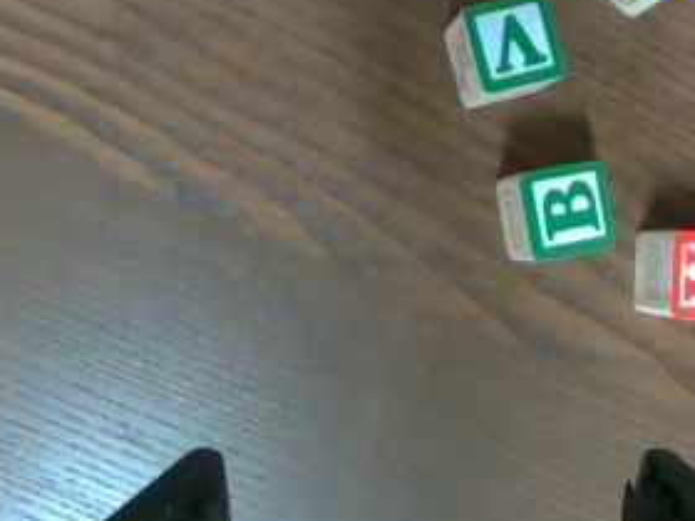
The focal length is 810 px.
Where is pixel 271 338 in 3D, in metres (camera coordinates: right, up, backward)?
(-0.026, -0.027, -0.289)

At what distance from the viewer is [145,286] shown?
0.285 m

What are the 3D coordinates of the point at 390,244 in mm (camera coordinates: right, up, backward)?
(16, 6, -291)

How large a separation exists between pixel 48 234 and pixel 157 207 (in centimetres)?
3.7

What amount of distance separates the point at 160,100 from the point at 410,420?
0.143 m

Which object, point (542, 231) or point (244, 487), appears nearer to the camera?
point (542, 231)

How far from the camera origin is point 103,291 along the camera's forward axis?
28.4 cm

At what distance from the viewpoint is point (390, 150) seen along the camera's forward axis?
290 millimetres

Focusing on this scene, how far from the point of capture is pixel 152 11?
283 mm

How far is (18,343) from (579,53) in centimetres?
22.4

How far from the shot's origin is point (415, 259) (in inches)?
11.50

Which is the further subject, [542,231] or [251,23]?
[251,23]

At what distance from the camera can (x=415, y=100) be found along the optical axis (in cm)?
29.0

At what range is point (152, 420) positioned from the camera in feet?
0.942

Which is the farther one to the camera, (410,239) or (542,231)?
(410,239)

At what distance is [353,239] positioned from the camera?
290mm

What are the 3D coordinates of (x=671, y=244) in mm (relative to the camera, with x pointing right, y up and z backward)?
(113, 6, -271)

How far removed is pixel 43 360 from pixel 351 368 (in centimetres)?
10.4

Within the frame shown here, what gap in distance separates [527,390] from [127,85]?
17.9 centimetres

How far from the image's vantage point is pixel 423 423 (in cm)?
29.4

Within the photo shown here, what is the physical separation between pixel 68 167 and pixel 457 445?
16.8 cm
